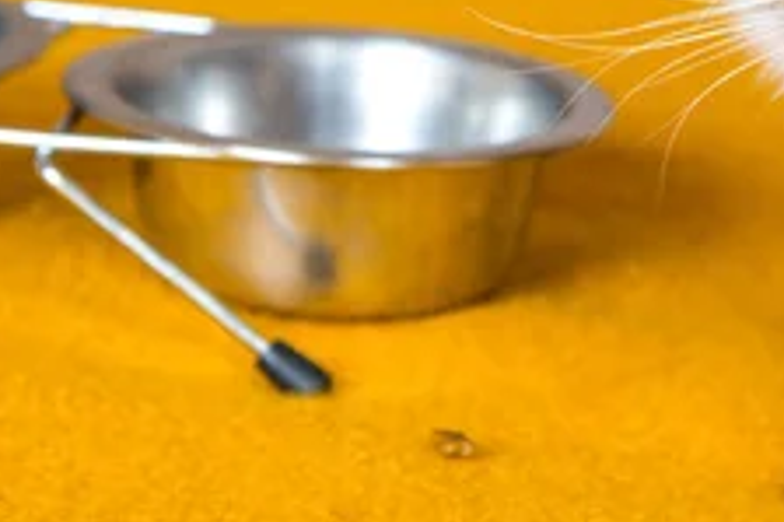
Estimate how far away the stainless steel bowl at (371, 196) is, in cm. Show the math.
Opposite edges: (65, 97), (608, 97)
True size ≈ 11.4 cm
Apparent size = 608 − 65 = 543 px
Focal length ≈ 3960 px
Distance from the camera = focal length × true size ÷ apparent size = 3960 × 11.4 ÷ 543 = 83.1 cm
